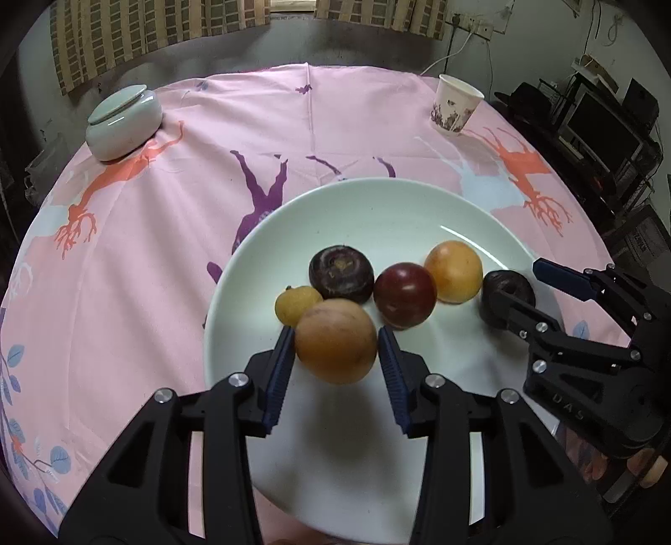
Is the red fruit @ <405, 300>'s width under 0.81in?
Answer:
No.
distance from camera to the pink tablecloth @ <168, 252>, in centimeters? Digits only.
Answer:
18.2
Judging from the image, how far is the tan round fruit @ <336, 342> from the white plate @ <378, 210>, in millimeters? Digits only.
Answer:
130
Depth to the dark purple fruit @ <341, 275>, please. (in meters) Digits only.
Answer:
0.157
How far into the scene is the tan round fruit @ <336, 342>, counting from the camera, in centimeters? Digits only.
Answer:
9.9
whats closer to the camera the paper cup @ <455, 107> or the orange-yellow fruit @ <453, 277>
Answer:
orange-yellow fruit
